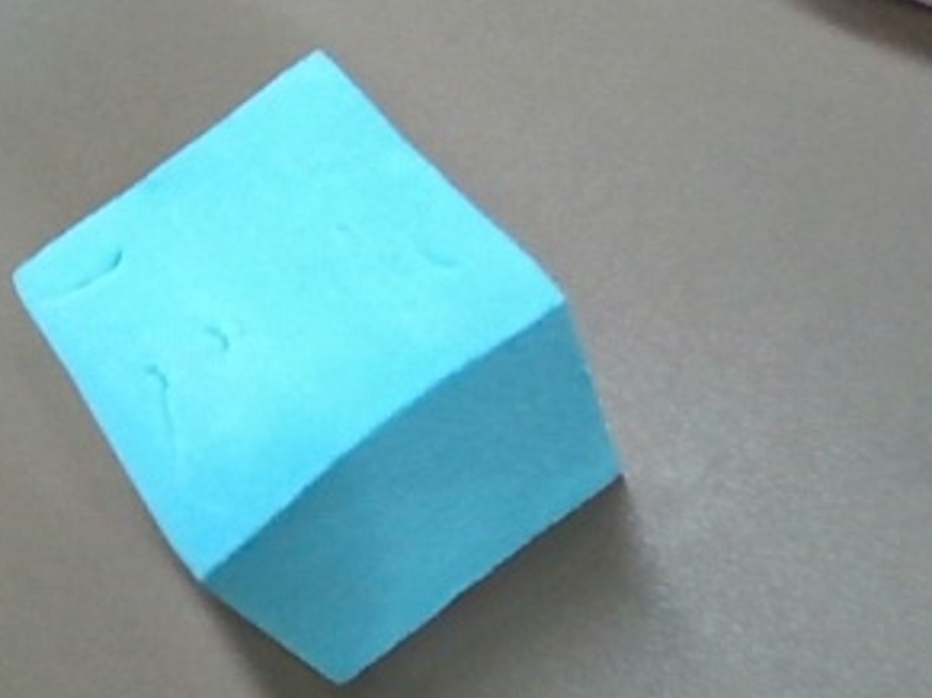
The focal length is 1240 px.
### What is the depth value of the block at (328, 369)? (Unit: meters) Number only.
0.164

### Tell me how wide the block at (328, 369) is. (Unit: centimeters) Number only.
6.0

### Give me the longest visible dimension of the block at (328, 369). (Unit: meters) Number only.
0.084

